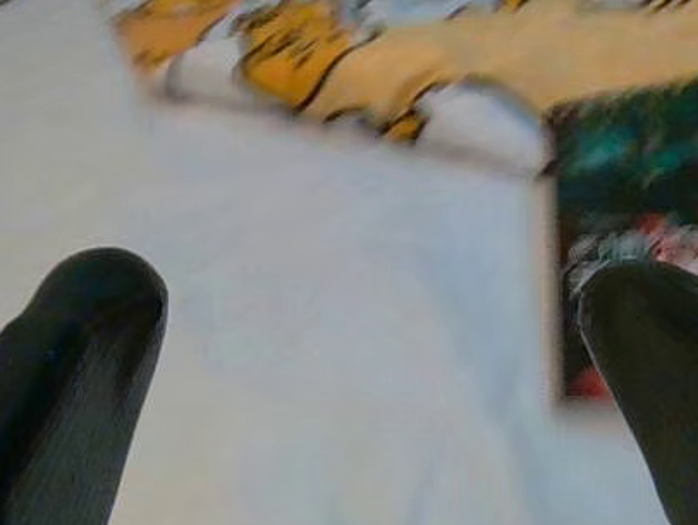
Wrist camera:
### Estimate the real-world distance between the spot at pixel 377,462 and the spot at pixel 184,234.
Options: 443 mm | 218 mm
218 mm

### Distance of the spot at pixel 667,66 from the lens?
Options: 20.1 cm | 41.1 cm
41.1 cm

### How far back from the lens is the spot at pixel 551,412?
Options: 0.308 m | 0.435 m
0.308 m

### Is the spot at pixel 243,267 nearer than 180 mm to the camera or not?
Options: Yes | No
No

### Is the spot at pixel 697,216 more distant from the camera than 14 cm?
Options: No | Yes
Yes

